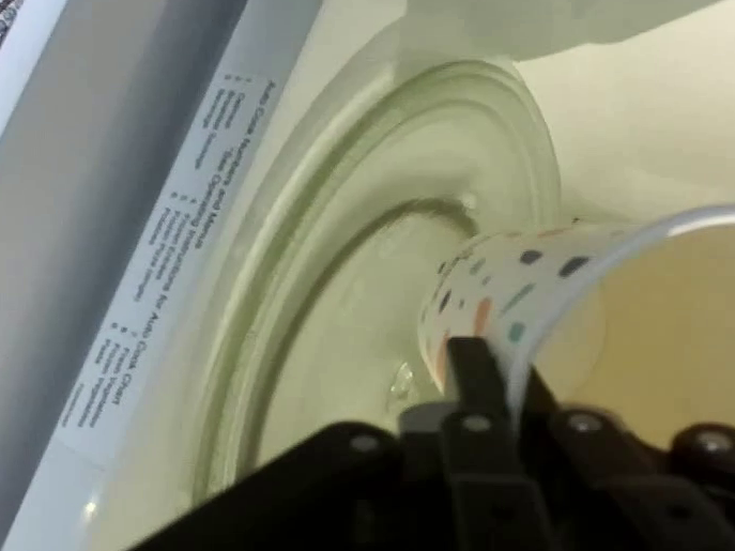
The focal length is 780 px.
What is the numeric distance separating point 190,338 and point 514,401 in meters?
0.113

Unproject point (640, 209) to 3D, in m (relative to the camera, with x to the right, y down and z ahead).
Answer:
(0.152, -0.037, 0.448)

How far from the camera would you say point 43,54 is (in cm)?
21.6

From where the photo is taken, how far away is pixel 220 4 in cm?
26.2

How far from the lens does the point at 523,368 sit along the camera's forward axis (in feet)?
0.479

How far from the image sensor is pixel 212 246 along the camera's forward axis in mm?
225

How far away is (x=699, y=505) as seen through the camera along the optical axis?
99 mm

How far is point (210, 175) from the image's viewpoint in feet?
0.765

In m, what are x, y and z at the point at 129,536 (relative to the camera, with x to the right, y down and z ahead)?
(-0.069, 0.076, 0.223)

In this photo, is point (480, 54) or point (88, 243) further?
point (480, 54)

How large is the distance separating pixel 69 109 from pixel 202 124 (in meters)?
0.039

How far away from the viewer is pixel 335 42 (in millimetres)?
245

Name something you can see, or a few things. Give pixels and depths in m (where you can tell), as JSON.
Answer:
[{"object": "glass turntable", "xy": [333, 365]}, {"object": "paper cup", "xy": [504, 287], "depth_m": 0.179}]

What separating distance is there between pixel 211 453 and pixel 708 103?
0.817ft

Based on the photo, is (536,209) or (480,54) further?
(536,209)

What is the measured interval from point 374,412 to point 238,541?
0.222 meters

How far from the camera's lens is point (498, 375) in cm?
15.1

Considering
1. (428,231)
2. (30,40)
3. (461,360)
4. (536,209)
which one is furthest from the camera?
(536,209)
